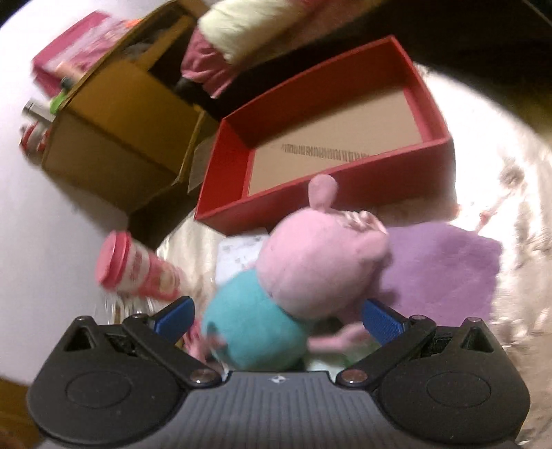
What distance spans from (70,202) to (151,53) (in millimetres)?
717

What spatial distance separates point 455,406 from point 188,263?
38.1 cm

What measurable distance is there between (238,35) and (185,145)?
0.619 meters

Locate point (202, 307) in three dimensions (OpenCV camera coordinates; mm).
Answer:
(-100, 88, 320)

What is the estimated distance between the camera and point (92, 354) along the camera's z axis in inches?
2.08

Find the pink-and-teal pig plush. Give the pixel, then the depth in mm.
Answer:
[296,276], 132 mm

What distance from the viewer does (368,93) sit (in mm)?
272

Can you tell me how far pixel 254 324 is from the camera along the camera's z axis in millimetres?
154

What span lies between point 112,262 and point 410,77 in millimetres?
395

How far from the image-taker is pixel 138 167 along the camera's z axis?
766mm

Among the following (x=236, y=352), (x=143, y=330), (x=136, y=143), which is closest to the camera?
(x=143, y=330)

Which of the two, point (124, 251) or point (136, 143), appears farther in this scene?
point (136, 143)

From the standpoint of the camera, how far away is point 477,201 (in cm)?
17.0

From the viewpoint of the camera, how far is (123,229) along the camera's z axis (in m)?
1.056

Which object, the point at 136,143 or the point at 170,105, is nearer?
the point at 136,143

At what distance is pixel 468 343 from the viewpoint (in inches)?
2.66

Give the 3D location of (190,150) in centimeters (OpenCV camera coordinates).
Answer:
(-33.2, -33.9, 89.0)

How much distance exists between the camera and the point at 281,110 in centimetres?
32.4

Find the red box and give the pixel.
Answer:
(345, 180)
